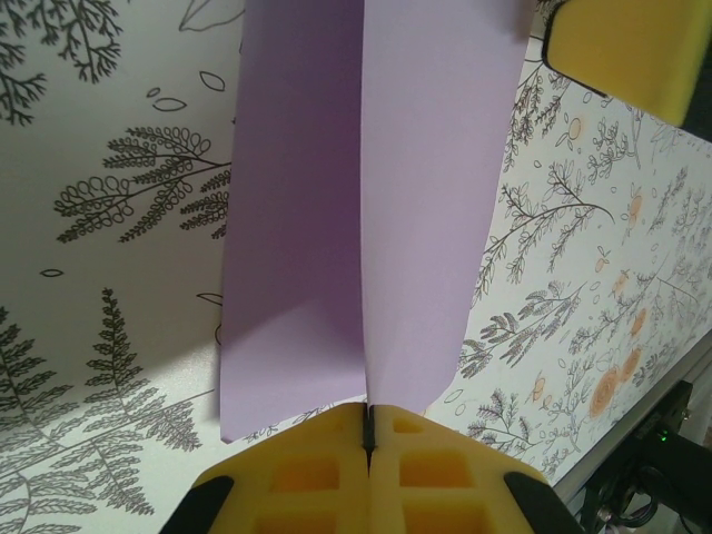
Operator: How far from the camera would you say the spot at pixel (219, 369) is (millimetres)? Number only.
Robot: 110
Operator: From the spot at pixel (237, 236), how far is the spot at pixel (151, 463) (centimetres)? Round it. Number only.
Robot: 6
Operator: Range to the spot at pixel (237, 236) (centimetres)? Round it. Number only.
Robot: 10
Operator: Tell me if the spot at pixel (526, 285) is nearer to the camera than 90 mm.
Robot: No
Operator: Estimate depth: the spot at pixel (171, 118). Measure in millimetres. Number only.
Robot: 87
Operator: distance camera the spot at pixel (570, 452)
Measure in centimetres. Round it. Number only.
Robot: 30
